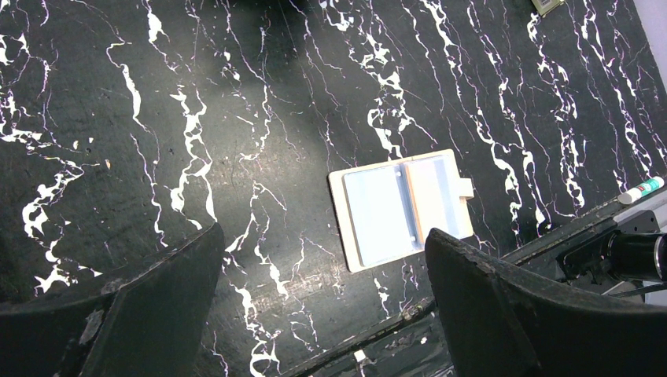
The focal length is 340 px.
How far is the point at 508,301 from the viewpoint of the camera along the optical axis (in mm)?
81

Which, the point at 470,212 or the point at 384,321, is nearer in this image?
the point at 384,321

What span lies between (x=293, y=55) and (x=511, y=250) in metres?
0.343

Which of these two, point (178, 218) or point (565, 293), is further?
point (178, 218)

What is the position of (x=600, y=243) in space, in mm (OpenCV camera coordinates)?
(370, 69, 455)

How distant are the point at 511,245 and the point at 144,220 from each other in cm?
40.7

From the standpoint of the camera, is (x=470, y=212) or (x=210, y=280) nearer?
(x=210, y=280)

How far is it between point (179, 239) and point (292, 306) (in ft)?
0.398

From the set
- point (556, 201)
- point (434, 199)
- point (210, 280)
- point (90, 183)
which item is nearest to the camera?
point (210, 280)

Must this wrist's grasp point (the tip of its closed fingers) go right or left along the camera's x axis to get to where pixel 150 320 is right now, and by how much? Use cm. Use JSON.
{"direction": "left", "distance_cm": 4.4}

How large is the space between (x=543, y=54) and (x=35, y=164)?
600 millimetres

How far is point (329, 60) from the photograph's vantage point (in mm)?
365

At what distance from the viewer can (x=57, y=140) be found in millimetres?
278

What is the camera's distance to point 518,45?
0.457 metres

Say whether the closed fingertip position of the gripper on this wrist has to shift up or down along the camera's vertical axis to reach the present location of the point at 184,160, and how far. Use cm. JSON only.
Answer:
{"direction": "up", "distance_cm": 4.6}

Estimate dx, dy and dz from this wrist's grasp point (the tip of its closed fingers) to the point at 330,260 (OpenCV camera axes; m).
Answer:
(0.006, 0.051, 0.191)

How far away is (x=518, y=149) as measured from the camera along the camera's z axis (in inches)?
17.17

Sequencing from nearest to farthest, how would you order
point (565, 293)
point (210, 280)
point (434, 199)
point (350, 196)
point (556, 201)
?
point (565, 293)
point (210, 280)
point (350, 196)
point (434, 199)
point (556, 201)

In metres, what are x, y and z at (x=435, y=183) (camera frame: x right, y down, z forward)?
(0.117, -0.009, 0.370)

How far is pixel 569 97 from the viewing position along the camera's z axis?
1.567 feet

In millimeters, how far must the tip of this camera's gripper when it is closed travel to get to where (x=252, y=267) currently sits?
188

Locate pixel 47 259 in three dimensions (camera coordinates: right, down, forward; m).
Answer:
(-0.223, 0.054, 0.267)

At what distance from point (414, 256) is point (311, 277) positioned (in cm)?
11.9

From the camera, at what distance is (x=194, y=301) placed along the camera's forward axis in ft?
0.386

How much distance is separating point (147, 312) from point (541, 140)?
504mm

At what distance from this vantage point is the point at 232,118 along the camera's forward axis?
0.325 meters

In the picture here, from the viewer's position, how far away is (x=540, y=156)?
447 millimetres
